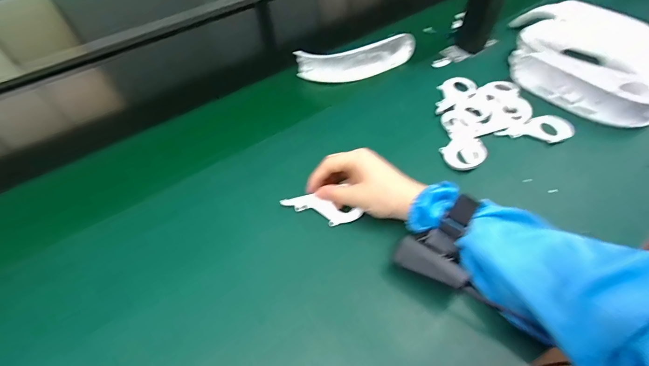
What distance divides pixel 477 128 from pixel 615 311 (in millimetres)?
269

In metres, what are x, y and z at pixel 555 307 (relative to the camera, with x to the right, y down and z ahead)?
(0.189, 0.102, 0.258)

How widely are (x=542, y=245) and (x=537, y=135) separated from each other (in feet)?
0.732

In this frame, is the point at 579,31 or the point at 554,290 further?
the point at 579,31

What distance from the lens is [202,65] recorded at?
1503 millimetres

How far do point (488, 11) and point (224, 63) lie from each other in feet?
4.207

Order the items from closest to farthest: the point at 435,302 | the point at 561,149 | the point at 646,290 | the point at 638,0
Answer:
1. the point at 646,290
2. the point at 435,302
3. the point at 561,149
4. the point at 638,0

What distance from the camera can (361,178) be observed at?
0.343m

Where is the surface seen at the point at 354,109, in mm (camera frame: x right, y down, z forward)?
(58, -140, 603)

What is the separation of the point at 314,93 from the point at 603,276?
470 mm

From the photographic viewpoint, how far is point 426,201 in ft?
0.968

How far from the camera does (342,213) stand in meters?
0.371

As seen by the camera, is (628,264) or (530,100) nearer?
(628,264)

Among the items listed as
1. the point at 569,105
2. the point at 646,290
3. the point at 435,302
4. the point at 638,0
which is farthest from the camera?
the point at 638,0

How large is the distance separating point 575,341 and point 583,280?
49mm

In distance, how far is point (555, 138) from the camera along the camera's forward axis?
42.8 cm

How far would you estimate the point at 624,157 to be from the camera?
45.4 centimetres

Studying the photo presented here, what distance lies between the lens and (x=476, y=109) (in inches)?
18.12

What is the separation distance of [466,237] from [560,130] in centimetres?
27.0

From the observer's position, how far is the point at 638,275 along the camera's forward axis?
24.4cm

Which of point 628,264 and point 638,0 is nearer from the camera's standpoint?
point 628,264

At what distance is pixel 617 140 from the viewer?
45.2 cm

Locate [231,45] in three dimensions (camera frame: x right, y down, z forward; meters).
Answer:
(-0.435, -0.637, 1.466)
